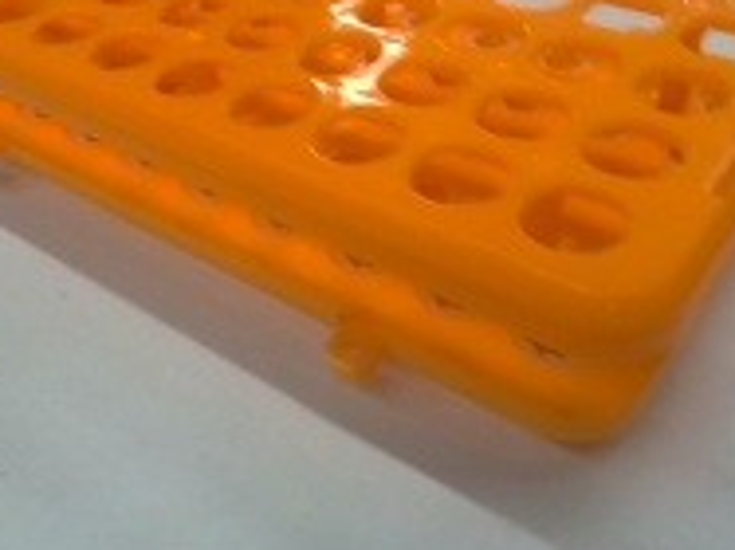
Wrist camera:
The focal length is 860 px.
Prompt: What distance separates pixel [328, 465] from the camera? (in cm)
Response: It's roughly 17.1 cm from the lens.

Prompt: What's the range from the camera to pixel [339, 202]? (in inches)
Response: Depth: 6.1 in.

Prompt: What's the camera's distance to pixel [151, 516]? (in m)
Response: The camera is 0.164 m from pixel [151, 516].

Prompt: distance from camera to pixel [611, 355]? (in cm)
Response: I'd estimate 13.5 cm.

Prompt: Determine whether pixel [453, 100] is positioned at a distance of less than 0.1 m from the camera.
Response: No.

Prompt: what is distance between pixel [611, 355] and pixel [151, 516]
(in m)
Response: That's roughly 0.092 m.

